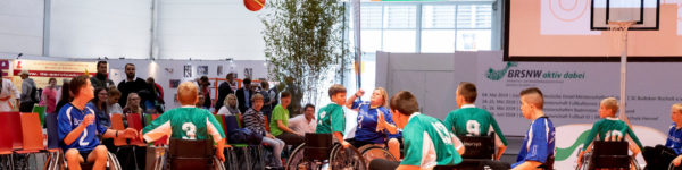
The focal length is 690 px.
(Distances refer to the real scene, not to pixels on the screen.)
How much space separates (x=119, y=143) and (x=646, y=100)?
8.18 m

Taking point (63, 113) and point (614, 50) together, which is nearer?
point (63, 113)

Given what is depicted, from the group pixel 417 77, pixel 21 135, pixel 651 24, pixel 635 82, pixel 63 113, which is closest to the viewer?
pixel 63 113

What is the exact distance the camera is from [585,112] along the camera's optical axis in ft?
36.1

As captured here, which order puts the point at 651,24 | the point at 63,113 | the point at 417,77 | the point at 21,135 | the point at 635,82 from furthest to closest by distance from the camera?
the point at 417,77, the point at 635,82, the point at 651,24, the point at 21,135, the point at 63,113

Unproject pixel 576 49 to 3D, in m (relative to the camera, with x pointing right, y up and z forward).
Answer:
(3.28, 0.50, 9.56)

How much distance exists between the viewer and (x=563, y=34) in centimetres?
951

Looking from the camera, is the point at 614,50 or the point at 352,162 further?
the point at 614,50

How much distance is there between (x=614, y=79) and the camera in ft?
36.4

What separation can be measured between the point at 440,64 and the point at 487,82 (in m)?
1.95

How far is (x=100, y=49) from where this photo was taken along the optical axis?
1855 centimetres

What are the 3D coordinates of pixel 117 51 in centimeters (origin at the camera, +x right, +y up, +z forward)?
(-618, 93, 1902)

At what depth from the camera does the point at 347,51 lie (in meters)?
11.4

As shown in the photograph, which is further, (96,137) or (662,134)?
(662,134)

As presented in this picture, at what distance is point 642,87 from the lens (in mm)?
11000

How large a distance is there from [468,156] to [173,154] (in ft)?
6.56

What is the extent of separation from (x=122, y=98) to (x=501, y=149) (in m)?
5.47

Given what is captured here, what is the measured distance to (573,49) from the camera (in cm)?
955

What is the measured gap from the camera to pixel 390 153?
20.9 ft

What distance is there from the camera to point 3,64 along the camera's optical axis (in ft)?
48.2

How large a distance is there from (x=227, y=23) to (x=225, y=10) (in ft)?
1.14

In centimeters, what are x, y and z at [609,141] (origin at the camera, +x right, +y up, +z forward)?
(240, -50, 613)

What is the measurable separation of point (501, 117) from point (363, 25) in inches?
345
